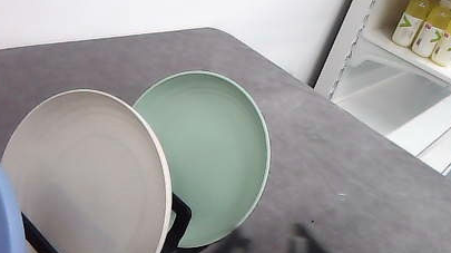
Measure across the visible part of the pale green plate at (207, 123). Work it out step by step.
Physical size ≈ 19.2 cm
Edges: (185, 72), (236, 227)
Apparent size = √((236 − 185)² + (227 − 72)²) = 163 px
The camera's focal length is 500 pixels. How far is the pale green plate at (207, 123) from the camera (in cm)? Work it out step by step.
Distance = focal length × physical size ÷ apparent size = 500 × 19.2 ÷ 163 = 58.9 cm
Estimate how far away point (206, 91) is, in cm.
60.1
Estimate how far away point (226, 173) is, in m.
0.58
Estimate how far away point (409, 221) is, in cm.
81.1
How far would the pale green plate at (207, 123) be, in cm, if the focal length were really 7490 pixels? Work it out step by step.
Distance = focal length × physical size ÷ apparent size = 7490 × 19.2 ÷ 163 = 882.3 cm
